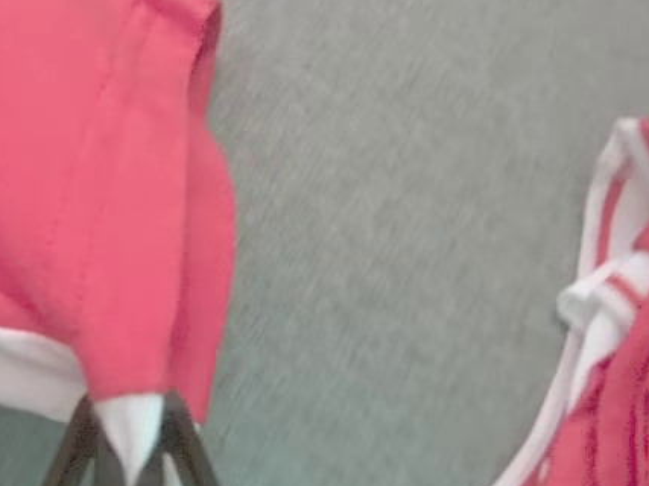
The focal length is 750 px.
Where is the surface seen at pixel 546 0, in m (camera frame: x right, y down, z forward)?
(0.067, -0.076, 0.277)

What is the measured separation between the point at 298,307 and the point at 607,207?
9.1cm

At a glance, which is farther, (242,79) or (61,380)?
(242,79)

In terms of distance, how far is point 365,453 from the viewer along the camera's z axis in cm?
16.3

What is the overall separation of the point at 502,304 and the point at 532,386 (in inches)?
0.83

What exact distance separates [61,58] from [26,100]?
0.014m

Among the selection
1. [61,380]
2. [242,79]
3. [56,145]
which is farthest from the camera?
[242,79]

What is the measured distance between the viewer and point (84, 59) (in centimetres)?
14.7

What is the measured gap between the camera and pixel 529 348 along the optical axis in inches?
7.57

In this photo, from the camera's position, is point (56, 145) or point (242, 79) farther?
point (242, 79)

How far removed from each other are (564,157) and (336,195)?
72mm

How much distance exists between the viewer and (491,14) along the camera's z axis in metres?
0.259

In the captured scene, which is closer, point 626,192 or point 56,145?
point 56,145

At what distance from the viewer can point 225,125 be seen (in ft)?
0.633

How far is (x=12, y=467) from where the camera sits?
0.438ft

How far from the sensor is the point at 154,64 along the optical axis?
0.524ft

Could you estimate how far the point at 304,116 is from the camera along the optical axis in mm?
205

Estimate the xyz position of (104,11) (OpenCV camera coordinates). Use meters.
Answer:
(-0.047, -0.050, 0.163)

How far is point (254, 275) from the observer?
0.572ft

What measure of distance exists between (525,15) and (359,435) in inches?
6.22

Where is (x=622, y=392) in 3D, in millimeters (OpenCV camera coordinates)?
(60, 32, 173)

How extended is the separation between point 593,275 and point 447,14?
0.309ft

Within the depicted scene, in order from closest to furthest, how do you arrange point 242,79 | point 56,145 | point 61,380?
1. point 61,380
2. point 56,145
3. point 242,79
